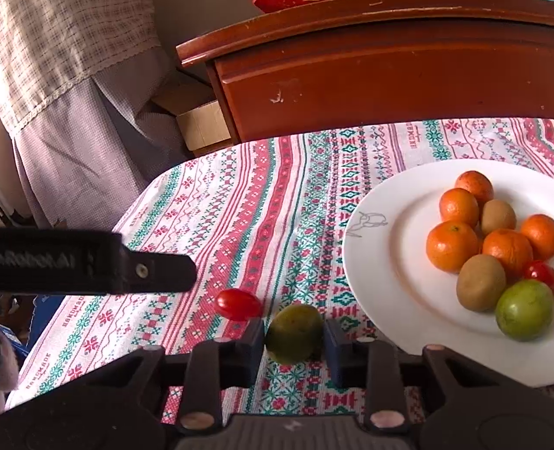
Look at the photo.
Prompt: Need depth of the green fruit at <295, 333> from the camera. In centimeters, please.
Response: 13.5 centimeters.

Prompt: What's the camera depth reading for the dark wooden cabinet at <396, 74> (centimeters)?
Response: 29.9 centimeters.

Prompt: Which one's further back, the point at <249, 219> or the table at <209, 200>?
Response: The table at <209, 200>.

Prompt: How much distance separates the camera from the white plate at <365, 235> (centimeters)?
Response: 20.8 centimeters.

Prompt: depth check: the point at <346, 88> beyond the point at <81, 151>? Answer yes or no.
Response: No.

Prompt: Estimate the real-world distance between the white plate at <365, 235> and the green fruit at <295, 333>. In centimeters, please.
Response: 9.8 centimeters.

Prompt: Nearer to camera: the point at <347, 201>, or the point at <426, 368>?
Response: The point at <426, 368>.

